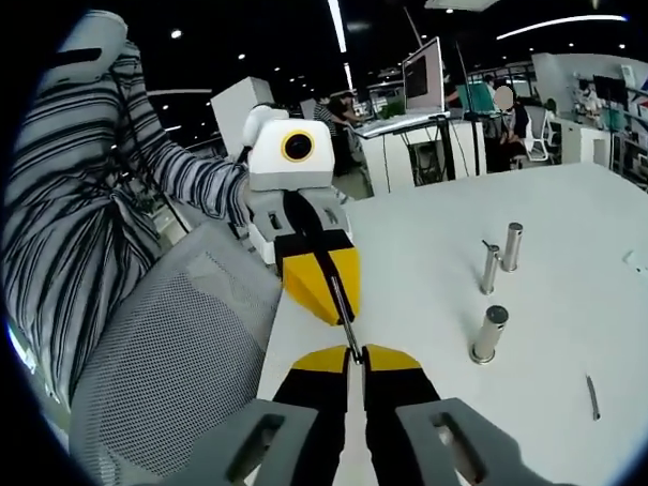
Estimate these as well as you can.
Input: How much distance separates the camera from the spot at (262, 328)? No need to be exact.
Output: About 30cm
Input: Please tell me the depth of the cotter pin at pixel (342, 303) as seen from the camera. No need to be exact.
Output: About 12cm
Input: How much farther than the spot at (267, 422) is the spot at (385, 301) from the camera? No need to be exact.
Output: About 22cm
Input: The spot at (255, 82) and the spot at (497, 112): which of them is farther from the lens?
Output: The spot at (255, 82)
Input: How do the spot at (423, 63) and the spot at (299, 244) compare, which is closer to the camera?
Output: The spot at (299, 244)
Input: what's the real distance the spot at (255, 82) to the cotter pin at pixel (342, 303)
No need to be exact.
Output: About 489cm
